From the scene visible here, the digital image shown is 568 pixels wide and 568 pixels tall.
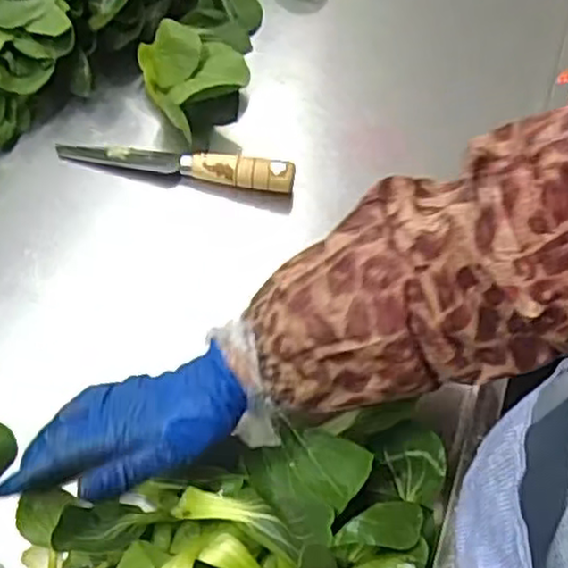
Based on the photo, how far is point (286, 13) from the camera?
752mm

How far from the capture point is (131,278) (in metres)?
0.585

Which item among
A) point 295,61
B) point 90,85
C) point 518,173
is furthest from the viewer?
point 295,61

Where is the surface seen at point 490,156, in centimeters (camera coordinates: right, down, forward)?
(11.1, -6.8, 39.8)

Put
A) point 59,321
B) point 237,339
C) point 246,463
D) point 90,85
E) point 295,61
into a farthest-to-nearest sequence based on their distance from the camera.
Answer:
1. point 295,61
2. point 90,85
3. point 59,321
4. point 246,463
5. point 237,339

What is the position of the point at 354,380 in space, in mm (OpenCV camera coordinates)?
(40, 56, 410)

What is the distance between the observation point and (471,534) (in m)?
0.229

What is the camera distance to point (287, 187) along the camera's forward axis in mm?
602

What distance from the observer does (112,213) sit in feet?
1.967

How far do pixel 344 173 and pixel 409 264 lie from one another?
10.09 inches

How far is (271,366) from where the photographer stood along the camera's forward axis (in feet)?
1.334

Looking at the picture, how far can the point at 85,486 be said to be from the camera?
380 mm

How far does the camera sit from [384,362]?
401 millimetres

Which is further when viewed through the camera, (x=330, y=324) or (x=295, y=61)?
(x=295, y=61)

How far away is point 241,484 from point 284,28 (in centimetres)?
48.4

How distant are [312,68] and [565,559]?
56.4 centimetres

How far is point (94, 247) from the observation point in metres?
0.587

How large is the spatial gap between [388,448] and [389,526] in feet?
0.248

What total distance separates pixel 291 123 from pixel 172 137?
106 mm

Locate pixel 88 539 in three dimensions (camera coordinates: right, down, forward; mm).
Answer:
(-118, 155, 416)

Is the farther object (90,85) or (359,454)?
(90,85)

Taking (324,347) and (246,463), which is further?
(246,463)

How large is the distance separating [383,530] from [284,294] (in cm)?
14.7
